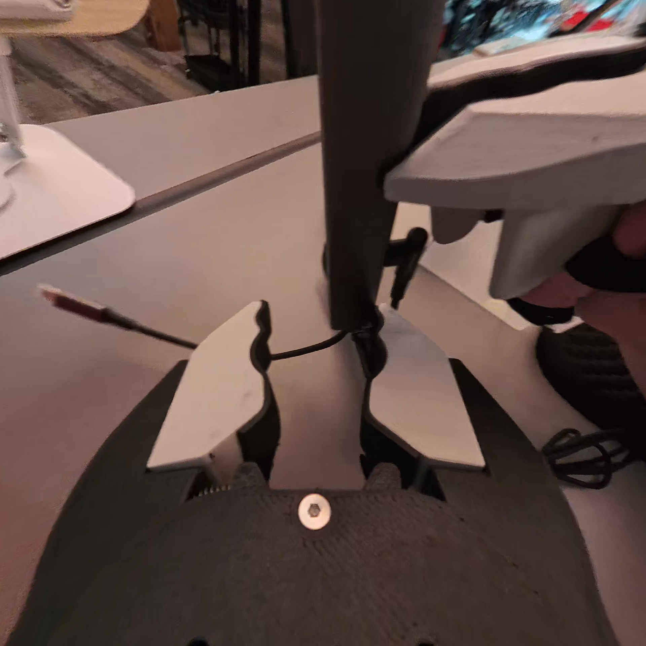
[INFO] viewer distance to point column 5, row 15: 0.13 m
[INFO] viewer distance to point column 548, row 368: 0.26 m
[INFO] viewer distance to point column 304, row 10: 0.62 m
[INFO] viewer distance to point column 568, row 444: 0.22 m
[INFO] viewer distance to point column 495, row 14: 4.38 m
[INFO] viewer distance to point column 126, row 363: 0.18 m
